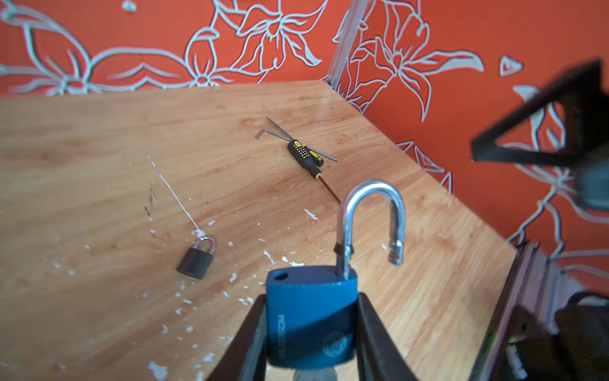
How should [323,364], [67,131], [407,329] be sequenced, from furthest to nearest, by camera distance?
[67,131] → [407,329] → [323,364]

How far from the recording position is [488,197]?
0.555 metres

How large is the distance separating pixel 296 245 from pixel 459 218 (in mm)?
396

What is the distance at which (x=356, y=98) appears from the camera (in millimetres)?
776

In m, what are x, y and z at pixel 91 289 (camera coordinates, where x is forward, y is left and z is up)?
(0.232, 0.238, -0.108)

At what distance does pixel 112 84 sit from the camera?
44.6cm

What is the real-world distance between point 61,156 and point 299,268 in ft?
1.415

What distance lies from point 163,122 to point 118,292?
0.297 metres

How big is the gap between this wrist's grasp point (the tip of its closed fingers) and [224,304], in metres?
0.212

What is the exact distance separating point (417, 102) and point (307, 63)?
36.8cm

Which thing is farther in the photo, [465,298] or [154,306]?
[465,298]

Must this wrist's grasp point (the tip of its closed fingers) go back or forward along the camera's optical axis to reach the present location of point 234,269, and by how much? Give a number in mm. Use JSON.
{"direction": "forward", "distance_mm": 192}

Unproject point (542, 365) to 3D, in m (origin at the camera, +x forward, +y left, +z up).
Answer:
(0.276, -0.301, -0.221)

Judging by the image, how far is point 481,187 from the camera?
0.561 metres

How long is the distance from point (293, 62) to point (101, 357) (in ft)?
2.331

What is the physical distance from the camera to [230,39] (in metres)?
0.526

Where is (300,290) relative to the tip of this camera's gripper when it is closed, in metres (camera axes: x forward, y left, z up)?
(-0.013, 0.003, 0.013)

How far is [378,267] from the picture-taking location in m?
0.350

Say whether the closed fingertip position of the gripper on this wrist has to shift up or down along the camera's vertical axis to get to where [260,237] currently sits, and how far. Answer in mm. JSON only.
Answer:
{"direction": "down", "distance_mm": 25}

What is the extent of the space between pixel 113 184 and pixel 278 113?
36.0cm

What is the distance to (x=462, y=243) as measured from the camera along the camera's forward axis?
442 mm

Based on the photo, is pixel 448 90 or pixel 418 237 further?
pixel 448 90

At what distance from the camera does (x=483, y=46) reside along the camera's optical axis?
480 mm

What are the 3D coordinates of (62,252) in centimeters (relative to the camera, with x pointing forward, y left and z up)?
(24.5, 28.4, -7.5)

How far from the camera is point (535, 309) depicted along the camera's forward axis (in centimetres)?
39.1

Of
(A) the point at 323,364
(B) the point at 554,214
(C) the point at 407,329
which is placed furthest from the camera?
(B) the point at 554,214

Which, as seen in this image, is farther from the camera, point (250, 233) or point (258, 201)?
point (258, 201)
